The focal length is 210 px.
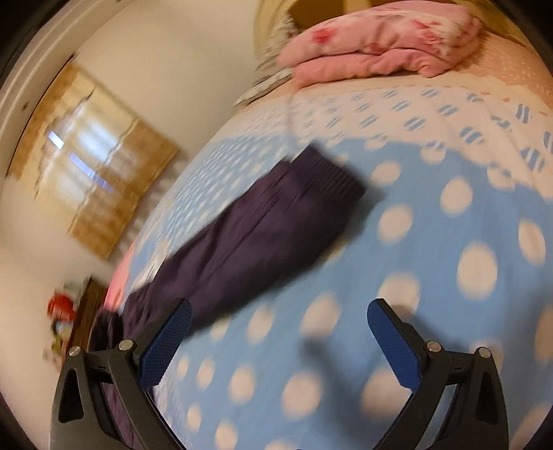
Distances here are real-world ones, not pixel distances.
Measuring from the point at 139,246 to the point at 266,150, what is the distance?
32.89 inches

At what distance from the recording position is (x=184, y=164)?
174.5 cm

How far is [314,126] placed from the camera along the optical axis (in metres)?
0.306

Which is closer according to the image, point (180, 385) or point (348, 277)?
point (348, 277)

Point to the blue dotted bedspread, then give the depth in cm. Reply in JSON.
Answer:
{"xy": [432, 277], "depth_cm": 10.1}

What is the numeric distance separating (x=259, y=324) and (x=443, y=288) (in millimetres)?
145

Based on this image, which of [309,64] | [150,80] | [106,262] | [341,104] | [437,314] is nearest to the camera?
[437,314]

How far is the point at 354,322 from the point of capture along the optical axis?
0.124m

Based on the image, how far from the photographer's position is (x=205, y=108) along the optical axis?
1584 millimetres

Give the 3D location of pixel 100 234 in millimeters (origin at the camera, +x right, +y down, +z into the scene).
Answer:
(-1727, -54, 1539)

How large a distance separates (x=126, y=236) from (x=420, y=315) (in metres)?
2.288

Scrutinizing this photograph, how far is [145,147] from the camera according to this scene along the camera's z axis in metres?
1.487

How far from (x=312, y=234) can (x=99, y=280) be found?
2557mm

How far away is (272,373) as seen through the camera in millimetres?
139

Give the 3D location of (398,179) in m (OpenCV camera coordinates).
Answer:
(0.101, -0.050, 0.152)

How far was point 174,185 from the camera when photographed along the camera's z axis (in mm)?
1046

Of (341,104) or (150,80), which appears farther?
(150,80)

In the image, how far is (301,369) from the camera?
0.419 ft
